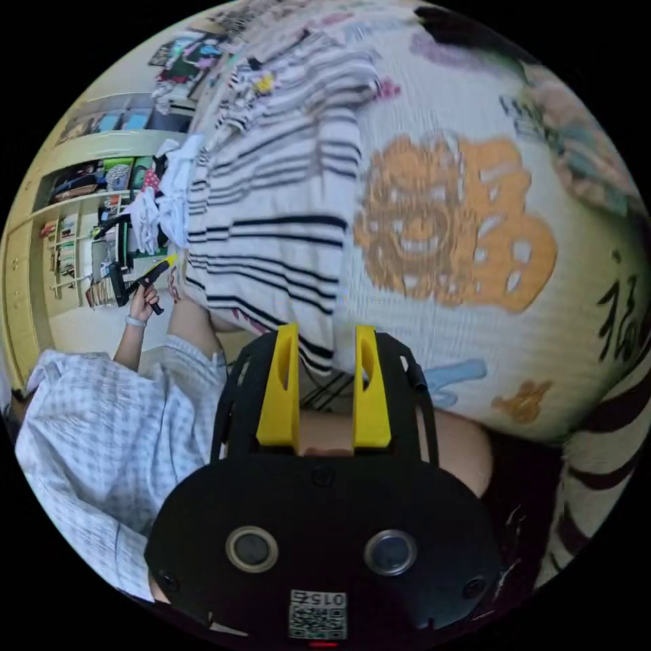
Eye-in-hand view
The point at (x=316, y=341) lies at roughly 221 mm from the camera.
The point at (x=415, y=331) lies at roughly 151 mm from the camera.
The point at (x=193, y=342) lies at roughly 479 mm from the camera.
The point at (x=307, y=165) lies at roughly 166 mm from the camera.
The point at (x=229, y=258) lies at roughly 281 mm from the camera.
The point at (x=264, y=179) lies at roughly 201 mm from the camera.
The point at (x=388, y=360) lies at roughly 89 mm from the camera.
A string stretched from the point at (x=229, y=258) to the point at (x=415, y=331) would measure 297 mm.
